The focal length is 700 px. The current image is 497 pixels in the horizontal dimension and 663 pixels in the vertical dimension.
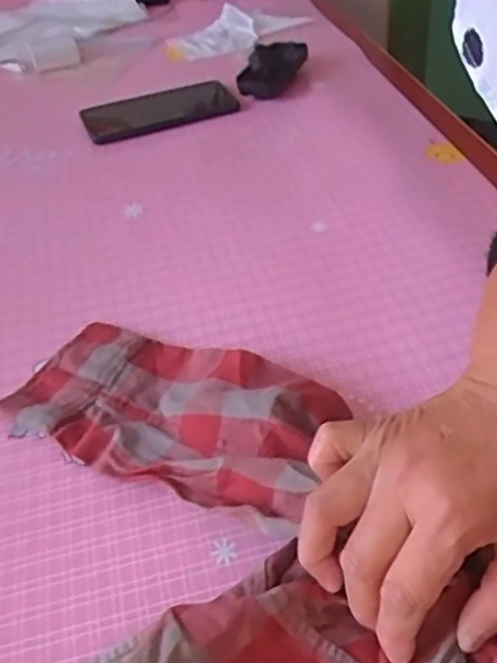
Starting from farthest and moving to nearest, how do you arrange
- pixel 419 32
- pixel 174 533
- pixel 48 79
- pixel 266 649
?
pixel 419 32 → pixel 48 79 → pixel 174 533 → pixel 266 649

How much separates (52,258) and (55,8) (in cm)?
67.6

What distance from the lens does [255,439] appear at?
0.388m

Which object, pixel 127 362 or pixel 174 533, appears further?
pixel 127 362

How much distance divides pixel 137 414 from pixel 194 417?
0.048 m

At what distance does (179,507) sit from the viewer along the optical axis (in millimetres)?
391

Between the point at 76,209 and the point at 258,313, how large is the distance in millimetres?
237

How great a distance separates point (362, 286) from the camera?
52.7 centimetres

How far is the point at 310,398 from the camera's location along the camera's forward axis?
1.321 ft

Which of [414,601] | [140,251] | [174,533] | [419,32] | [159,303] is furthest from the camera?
[419,32]

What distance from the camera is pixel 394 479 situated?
0.960 feet

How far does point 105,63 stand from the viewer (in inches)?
37.95

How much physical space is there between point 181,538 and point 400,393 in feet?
0.540

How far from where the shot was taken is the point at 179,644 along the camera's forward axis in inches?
11.80

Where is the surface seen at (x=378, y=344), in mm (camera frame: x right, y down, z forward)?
(90, 9, 478)

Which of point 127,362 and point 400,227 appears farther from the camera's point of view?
point 400,227

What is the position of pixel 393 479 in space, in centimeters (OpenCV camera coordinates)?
(6.1, 6.3, 29.3)

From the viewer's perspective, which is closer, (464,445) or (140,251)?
(464,445)

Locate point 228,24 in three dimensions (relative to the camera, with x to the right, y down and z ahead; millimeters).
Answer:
(-28, -440, 1009)

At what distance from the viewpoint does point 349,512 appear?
30.5 centimetres

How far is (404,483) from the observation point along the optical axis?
0.948 feet

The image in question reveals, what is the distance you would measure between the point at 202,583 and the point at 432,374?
0.650 ft

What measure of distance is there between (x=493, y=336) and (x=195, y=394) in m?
0.184
